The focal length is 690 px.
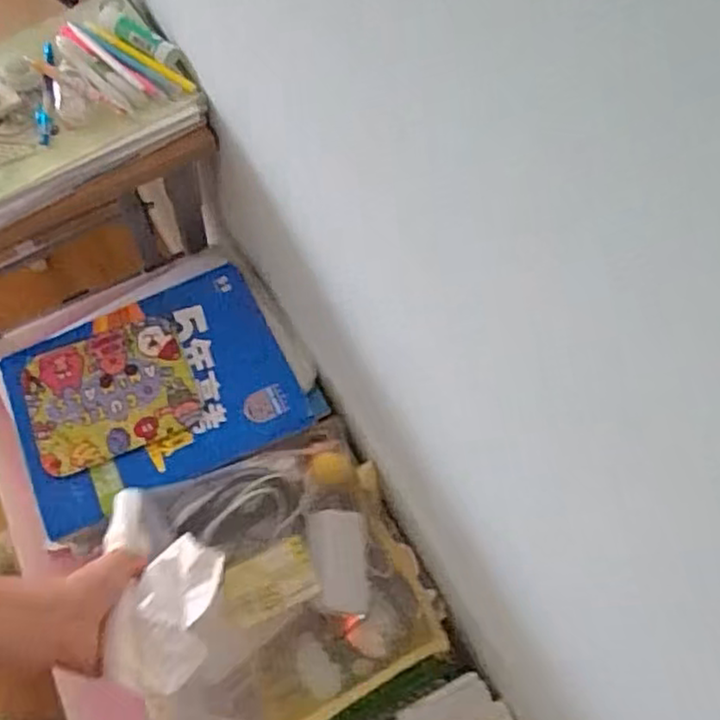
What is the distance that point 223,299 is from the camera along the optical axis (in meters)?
0.807

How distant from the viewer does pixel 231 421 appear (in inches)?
29.33

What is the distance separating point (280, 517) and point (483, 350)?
0.953ft

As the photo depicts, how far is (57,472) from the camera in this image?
69.9 centimetres

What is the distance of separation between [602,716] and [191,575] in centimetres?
51.7

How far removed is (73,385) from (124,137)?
0.278m

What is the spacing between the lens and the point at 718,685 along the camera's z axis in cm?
80.9

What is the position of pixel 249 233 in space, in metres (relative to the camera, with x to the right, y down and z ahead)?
(-0.141, -0.162, 0.836)

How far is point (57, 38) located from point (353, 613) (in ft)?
2.234

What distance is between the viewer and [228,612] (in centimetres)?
62.7

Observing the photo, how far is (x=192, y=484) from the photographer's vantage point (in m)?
0.682

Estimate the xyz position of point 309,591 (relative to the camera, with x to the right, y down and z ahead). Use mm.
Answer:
(-55, 208, 680)

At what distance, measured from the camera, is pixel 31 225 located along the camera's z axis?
66.1cm

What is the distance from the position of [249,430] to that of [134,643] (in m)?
0.287

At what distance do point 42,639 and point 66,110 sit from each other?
1.616ft

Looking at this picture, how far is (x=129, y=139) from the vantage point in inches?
25.23

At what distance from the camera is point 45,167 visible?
619 mm

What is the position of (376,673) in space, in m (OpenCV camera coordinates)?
(0.004, 0.284, 0.712)
